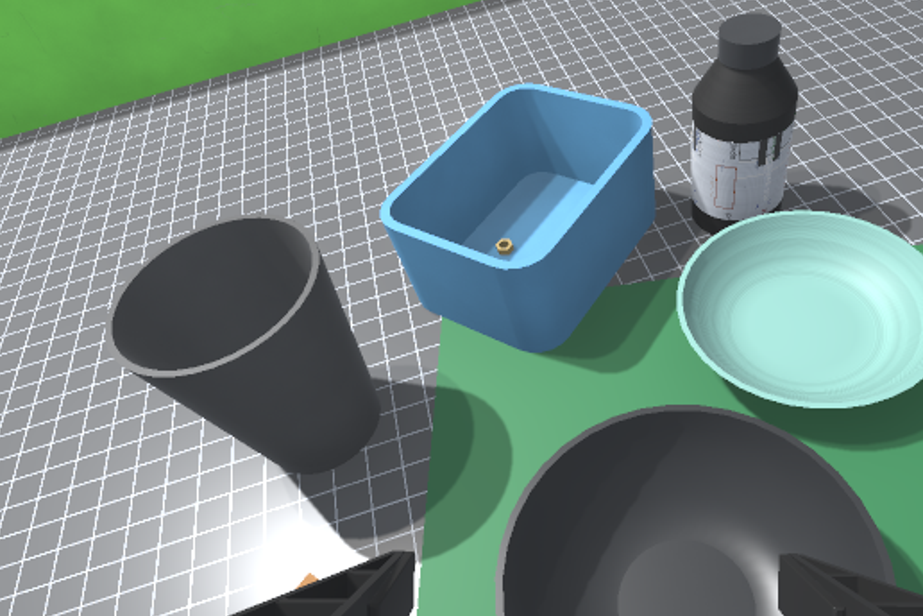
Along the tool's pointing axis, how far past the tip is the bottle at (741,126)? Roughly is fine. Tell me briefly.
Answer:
Close to 0.19 meters.
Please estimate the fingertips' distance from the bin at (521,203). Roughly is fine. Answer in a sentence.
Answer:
That's about 0.33 meters.
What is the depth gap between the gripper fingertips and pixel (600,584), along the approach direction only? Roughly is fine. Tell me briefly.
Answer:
0.13 meters more.
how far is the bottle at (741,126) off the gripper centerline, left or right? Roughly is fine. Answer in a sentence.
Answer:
My estimate is 0.09 meters right.
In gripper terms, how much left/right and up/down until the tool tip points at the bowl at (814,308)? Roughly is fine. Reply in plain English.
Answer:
Needs 0.13 meters right and 0.07 meters up to point at the bowl at (814,308).
